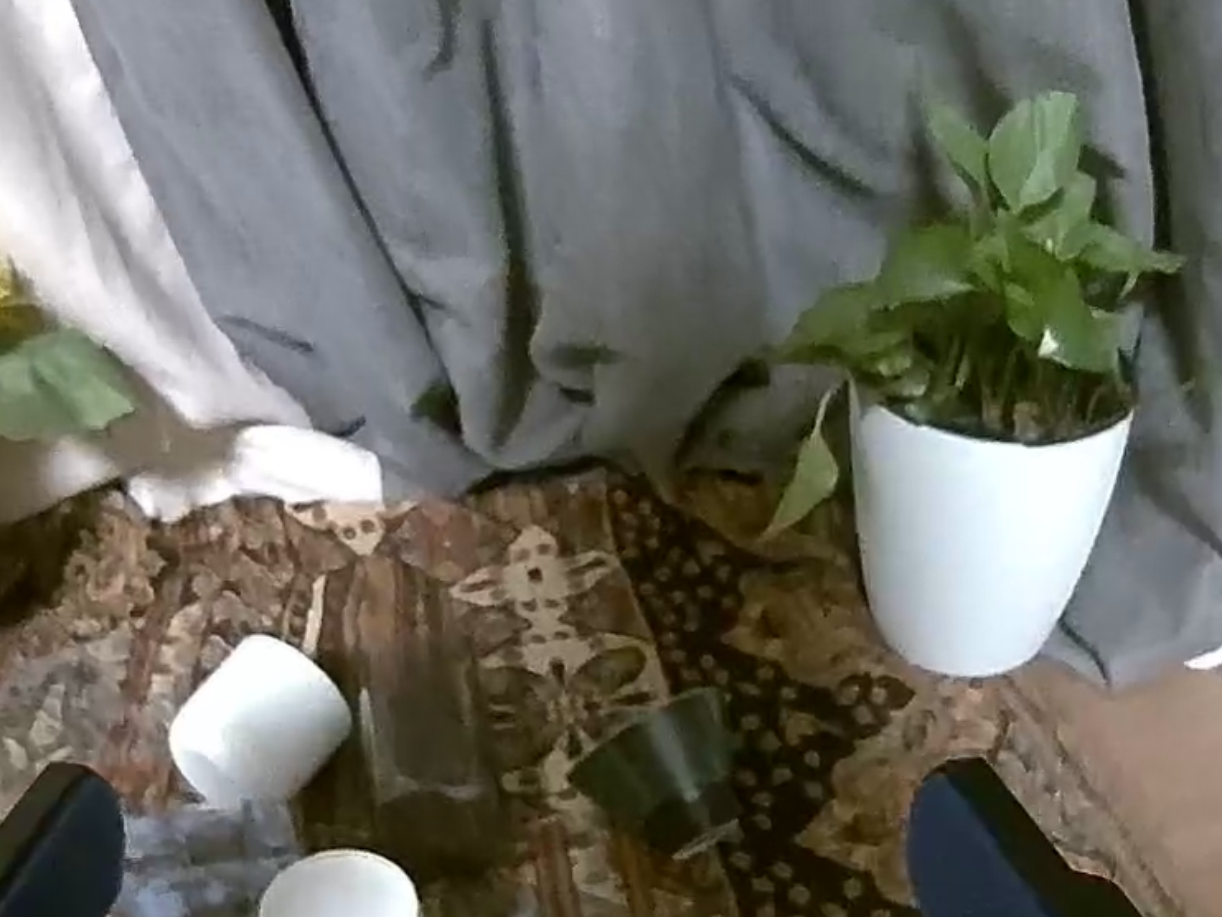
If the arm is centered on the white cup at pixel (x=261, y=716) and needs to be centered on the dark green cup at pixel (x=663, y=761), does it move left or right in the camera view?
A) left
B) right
B)
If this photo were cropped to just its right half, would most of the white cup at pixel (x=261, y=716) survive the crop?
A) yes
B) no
B)
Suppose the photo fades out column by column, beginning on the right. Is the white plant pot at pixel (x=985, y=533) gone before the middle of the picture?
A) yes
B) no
A)
